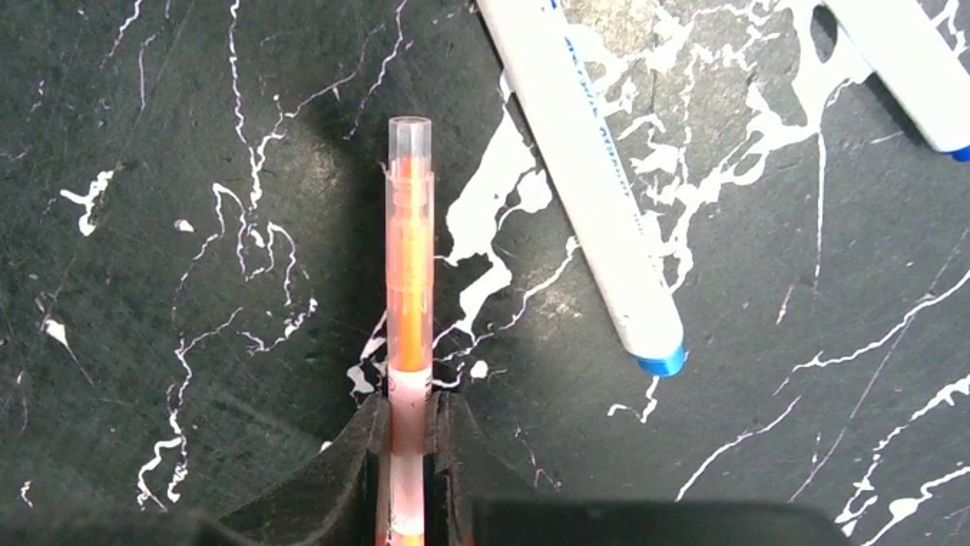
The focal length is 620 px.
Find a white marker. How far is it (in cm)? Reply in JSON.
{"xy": [540, 26], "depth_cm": 10.8}
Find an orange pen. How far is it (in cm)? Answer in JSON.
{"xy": [409, 171], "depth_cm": 11.8}
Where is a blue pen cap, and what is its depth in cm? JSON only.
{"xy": [662, 367], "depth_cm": 13.7}
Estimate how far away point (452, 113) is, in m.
0.120
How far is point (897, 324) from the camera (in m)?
0.140
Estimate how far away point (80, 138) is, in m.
0.122
